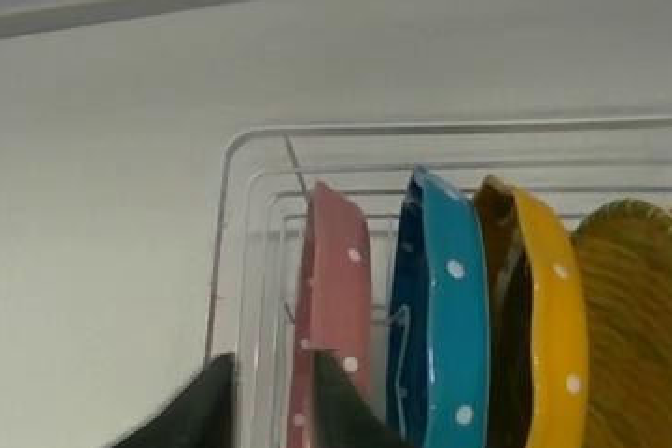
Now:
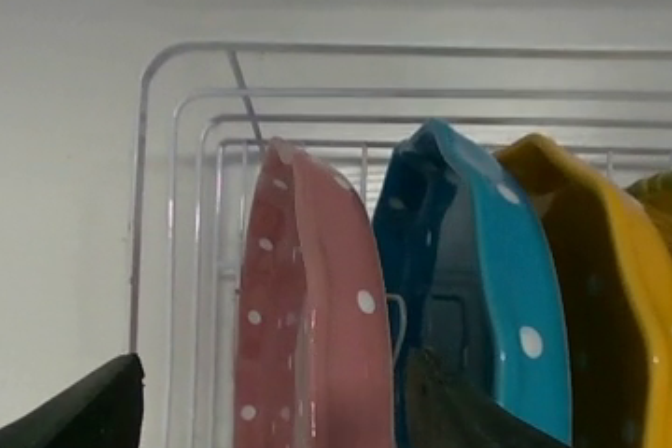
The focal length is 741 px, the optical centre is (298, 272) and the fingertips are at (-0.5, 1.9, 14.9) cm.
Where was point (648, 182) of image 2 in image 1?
[588, 217]
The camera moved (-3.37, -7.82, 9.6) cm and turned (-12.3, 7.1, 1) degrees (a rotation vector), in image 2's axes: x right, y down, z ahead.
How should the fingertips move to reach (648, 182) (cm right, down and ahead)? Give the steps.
Match in image 1: (588, 217)
Lens distortion: small
With the camera's turn undone = (588, 217) rotated by (12.3, -7.1, -1) degrees = (493, 53)
Parallax in x = 493 − 648 = -155 px
Pixels from centre = 493 − 298 = 195 px
Depth = (focal length × move right − pixels from centre × move ahead) ÷ parallax = (741 × (-3.37) − 195 × 9.6) ÷ (-155) = (-2497.17 − 1872) ÷ (-155) = -4369.17 ÷ (-155) = 28.2 cm
Right of the camera ≈ 13.5 cm
Down from the camera ≈ -3.5 cm
From the fingertips = (right, down, depth) − fingertips = (13.5, -3.5, 28.2) − (-0.5, 1.9, 14.9) = (14.0, -5.4, 13.3) cm
Between the fingers? no
